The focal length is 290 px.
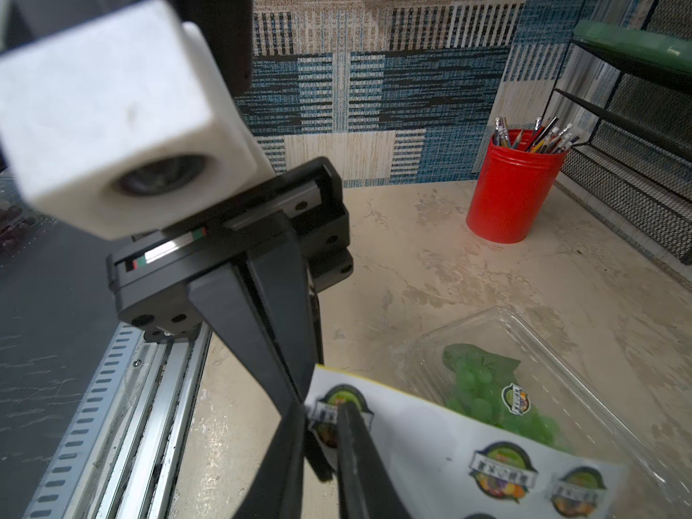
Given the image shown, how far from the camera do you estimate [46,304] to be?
416 millimetres

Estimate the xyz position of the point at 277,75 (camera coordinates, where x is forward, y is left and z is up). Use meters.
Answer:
(0.574, 0.141, 0.344)

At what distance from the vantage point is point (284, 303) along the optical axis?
0.116 m

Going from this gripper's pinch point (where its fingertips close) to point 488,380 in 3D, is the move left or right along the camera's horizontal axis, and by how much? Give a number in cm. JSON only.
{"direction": "right", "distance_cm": 15.3}

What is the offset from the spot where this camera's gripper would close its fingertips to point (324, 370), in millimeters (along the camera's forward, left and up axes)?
(5, 0, 14)

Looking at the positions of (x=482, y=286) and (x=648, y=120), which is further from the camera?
(x=648, y=120)

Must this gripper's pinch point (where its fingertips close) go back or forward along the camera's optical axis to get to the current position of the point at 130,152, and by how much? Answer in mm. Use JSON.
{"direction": "back", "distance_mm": 52}

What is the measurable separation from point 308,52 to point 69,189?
63.2 cm

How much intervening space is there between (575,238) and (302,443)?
65.4 centimetres

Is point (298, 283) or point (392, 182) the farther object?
point (392, 182)

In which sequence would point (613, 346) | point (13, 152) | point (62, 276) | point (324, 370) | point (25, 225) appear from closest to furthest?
point (13, 152) < point (324, 370) < point (613, 346) < point (62, 276) < point (25, 225)

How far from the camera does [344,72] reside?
588 millimetres

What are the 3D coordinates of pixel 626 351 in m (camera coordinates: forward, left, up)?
(0.405, -0.356, -0.109)

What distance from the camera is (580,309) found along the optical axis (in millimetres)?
451

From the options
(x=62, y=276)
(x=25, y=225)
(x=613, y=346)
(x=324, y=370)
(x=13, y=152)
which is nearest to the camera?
(x=13, y=152)

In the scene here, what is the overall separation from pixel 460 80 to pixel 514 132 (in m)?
0.183

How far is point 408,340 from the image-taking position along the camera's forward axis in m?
0.404

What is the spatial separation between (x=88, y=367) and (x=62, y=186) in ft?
1.475

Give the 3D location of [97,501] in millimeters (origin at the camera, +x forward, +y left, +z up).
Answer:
(262, 240, -218)

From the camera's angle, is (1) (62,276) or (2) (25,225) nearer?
(1) (62,276)

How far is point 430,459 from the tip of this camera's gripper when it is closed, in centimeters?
4.4

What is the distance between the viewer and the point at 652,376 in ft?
1.253

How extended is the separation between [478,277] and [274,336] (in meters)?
0.448

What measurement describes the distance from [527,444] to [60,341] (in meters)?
0.534

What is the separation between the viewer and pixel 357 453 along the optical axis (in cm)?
7.2

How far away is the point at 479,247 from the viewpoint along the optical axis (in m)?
0.546

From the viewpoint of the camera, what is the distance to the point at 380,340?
1.317ft
